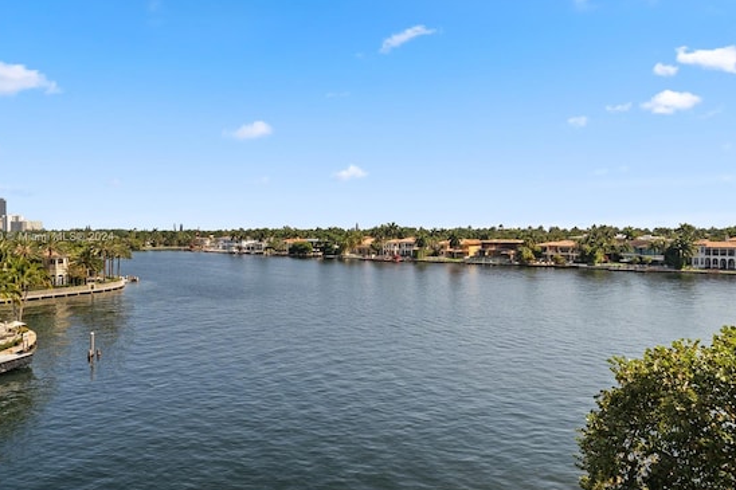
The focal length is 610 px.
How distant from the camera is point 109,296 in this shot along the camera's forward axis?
68.8 metres

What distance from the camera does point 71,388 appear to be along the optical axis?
3017cm

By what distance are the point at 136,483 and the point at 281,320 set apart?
33368 millimetres

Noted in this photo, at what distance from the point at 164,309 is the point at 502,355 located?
113 feet

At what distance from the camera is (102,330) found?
4590cm

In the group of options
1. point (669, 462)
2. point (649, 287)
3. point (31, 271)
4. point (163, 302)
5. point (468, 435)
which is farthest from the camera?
point (649, 287)

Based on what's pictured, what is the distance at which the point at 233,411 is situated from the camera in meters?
26.3

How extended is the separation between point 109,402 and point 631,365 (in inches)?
901

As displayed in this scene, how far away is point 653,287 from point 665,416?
74.2 meters

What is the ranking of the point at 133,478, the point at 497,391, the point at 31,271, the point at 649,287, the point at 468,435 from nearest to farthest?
the point at 133,478 → the point at 468,435 → the point at 497,391 → the point at 31,271 → the point at 649,287

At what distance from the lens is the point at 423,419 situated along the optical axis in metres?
25.5

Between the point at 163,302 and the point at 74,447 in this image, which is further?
the point at 163,302

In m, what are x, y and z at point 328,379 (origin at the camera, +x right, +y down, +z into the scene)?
(-2.04, 6.93, 31.80)

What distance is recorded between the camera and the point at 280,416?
84.2 ft

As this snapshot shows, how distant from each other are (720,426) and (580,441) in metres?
3.15

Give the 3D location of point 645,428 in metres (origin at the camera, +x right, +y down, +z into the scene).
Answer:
(5.86, 3.89, 12.99)

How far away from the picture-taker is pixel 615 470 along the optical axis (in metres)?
12.7

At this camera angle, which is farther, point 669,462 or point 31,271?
point 31,271

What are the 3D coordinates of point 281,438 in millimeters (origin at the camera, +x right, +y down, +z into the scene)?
(-3248, 7255, 23158)

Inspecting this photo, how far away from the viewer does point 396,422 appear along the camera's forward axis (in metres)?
25.0

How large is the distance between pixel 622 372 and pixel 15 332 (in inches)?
1541

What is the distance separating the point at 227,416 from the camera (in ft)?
84.1

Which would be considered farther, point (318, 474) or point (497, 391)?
point (497, 391)
